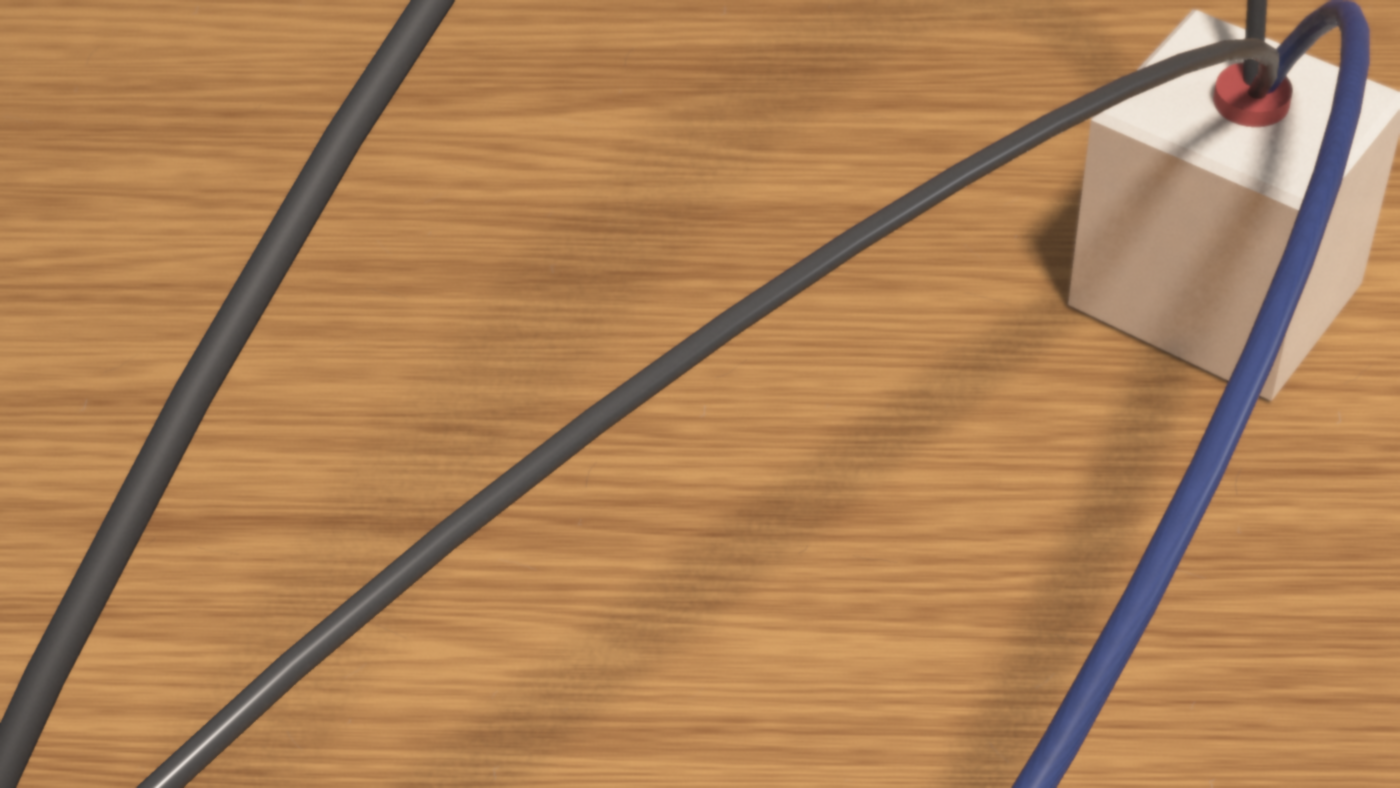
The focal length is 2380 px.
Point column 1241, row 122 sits 57.6 cm from the camera.
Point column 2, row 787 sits 27.8 cm from the camera.
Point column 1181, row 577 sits 57.3 cm from the camera.
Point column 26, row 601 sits 57.8 cm from the camera.
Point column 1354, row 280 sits 62.5 cm from the camera.
